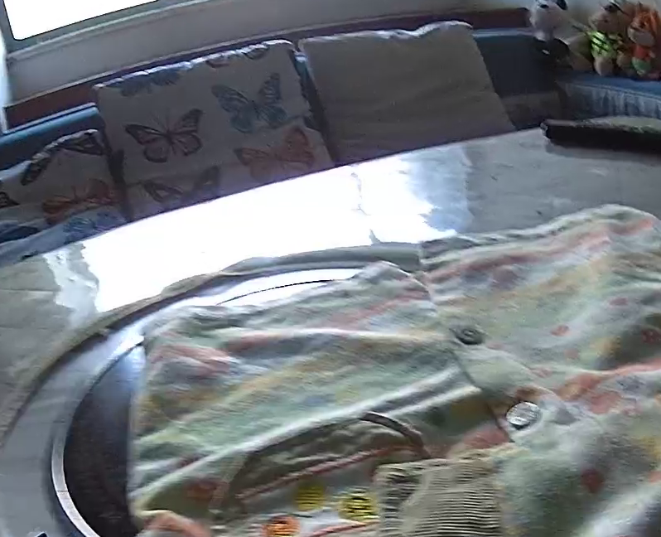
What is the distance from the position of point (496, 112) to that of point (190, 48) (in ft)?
4.222

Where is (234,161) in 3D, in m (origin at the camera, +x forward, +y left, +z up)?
(1.747, 0.268, 0.314)

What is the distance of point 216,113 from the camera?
5.703 feet

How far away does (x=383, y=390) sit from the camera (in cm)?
26.4

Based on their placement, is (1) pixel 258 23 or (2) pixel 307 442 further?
(1) pixel 258 23

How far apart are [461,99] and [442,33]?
0.778ft

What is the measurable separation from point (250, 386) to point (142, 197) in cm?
153.1

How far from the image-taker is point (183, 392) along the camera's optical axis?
27.7cm

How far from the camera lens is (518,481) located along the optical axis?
6.93 inches

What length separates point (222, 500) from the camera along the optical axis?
20.6 cm

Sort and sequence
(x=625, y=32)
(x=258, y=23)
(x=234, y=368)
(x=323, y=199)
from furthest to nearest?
(x=258, y=23)
(x=625, y=32)
(x=323, y=199)
(x=234, y=368)

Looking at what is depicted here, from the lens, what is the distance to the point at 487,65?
2.043 m

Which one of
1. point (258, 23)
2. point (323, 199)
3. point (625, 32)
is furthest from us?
point (258, 23)

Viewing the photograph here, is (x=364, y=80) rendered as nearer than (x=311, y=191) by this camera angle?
No

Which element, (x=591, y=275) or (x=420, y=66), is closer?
(x=591, y=275)

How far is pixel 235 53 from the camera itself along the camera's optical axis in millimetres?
1754

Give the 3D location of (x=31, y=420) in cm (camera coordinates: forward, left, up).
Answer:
(28.6, 15.5, -7.5)

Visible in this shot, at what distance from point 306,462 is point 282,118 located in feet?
5.475

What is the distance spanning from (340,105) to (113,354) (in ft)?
5.363

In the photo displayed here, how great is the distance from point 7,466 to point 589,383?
26.5 cm

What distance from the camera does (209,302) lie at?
38.3 centimetres

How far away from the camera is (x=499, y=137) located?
670 mm

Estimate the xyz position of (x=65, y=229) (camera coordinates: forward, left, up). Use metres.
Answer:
(1.557, 0.707, 0.126)
